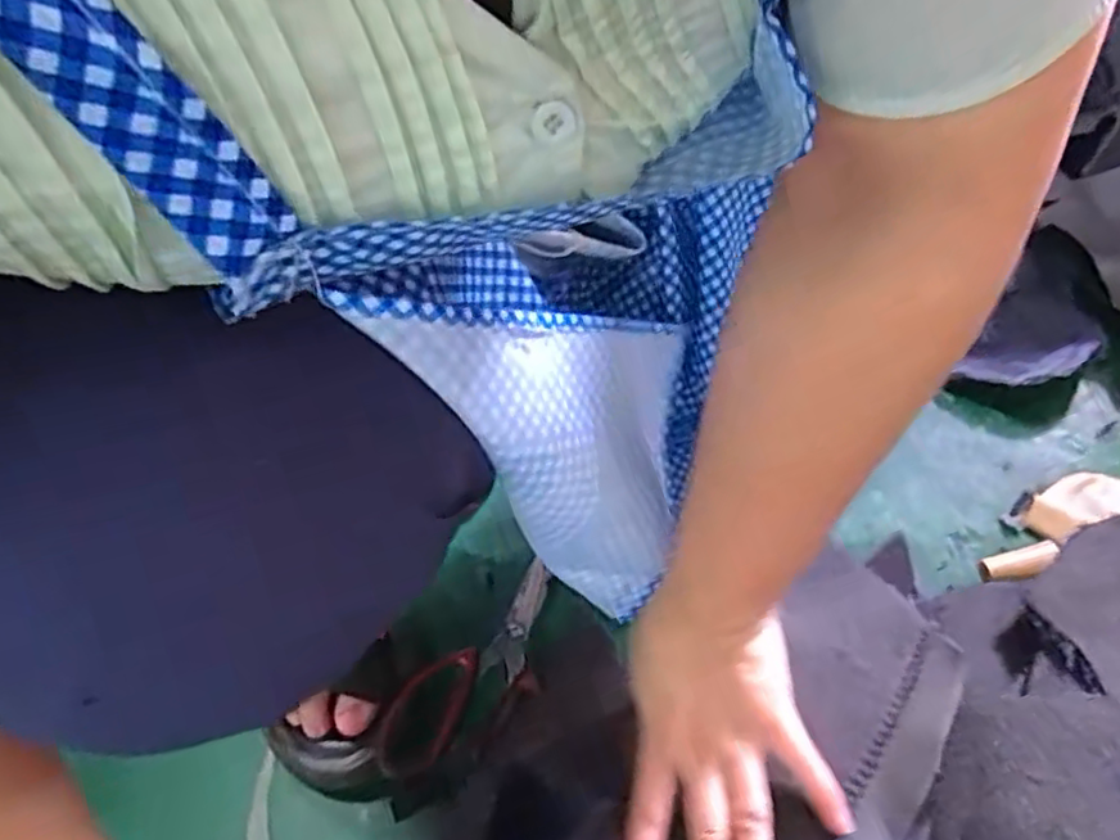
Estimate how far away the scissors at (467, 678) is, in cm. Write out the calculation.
Edges: (374, 757), (549, 588)
True span across the line of sight: about 16.1 cm
Span in pixels = sqrt((549 - 374)^2 + (757 - 588)^2) = 243 px
Focal length: about 800 px
Depth = focal length * true span / span in pixels = 800 * 16.1 / 243 = 53.0 cm
